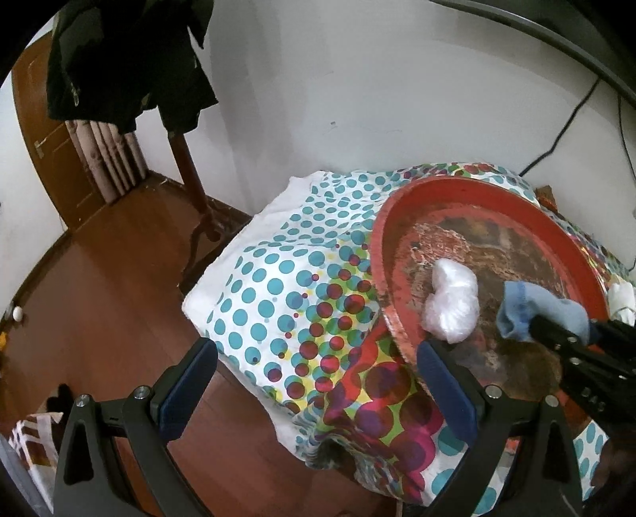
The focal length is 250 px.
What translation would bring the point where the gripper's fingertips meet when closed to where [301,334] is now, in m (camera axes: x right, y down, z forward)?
(-0.020, 0.054, 0.200)

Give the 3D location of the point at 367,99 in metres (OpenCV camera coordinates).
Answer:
(0.110, -0.372, 0.432)

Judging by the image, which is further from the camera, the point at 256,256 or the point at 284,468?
the point at 284,468

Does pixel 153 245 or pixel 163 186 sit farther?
pixel 163 186

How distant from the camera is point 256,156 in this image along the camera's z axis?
0.788 meters

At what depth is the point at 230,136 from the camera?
2.591ft

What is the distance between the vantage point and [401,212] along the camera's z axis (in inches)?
9.79

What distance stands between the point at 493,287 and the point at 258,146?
792 mm

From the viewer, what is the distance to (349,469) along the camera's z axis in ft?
1.754

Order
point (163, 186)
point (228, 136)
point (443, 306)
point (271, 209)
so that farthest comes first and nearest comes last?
point (163, 186) > point (228, 136) > point (271, 209) > point (443, 306)

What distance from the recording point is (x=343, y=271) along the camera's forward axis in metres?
0.355

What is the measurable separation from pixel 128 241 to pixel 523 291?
1.770 meters

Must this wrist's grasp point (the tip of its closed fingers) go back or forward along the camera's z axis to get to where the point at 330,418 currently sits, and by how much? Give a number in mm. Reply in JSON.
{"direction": "forward", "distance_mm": 36}

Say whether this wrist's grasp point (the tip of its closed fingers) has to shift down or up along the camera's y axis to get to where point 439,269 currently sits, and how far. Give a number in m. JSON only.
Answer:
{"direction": "up", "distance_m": 0.035}

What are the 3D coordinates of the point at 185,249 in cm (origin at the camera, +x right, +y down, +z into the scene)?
(-67.6, -10.8, 112.4)

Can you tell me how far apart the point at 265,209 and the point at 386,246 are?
0.367m

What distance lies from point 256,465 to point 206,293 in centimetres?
57.8

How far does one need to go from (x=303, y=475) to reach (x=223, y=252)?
0.654 meters

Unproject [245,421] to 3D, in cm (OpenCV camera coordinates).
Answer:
(-22.6, 47.7, 64.2)

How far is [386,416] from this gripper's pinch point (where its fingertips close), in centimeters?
8.3

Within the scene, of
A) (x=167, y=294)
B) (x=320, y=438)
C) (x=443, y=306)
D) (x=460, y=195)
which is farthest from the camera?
(x=167, y=294)

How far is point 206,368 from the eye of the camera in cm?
9.2

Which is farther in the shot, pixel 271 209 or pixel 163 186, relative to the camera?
pixel 163 186

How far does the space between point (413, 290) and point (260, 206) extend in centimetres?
89.5

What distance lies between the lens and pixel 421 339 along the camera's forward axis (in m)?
0.177

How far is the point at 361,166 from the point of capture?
1.869 ft

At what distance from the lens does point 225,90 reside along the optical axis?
63.1 centimetres
